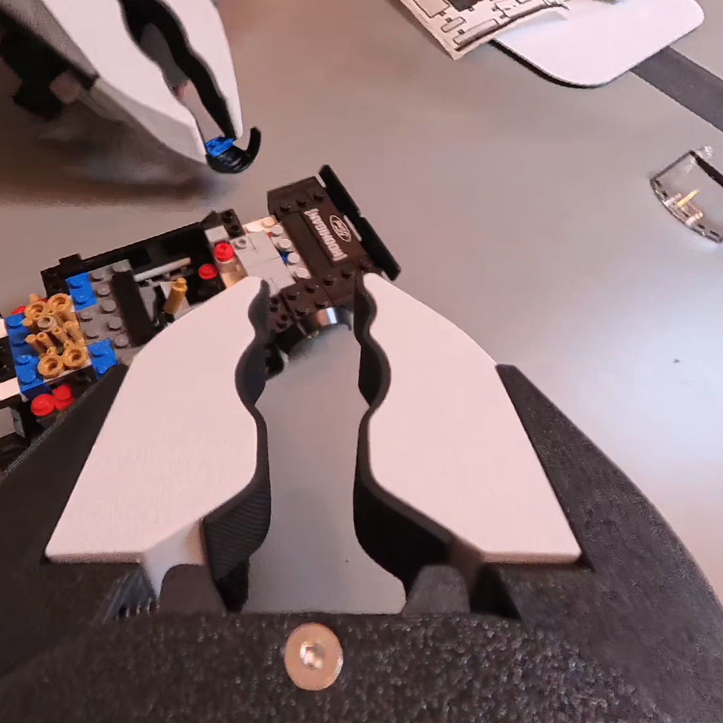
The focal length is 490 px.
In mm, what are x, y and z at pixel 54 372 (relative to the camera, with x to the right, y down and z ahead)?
(-105, 3, 158)

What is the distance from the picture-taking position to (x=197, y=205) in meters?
0.229

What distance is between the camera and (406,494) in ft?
0.241

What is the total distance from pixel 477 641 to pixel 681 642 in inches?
0.96

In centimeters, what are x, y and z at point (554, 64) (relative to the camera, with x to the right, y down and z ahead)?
(12.3, -19.4, 31.1)

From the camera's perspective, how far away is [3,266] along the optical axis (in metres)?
0.200

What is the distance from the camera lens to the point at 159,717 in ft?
0.155

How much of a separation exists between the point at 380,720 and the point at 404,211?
22.7 cm

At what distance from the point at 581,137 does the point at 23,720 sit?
333 millimetres

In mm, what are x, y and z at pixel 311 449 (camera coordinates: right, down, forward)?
(-20, 32, 189)

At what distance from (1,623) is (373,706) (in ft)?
0.139

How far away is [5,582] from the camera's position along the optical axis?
0.192 ft

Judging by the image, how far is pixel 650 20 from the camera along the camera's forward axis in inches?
13.62

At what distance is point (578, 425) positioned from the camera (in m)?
0.210

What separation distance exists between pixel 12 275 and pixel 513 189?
24.9 centimetres

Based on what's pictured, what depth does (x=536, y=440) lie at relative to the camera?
8.4 centimetres

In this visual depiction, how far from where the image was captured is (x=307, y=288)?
186 millimetres
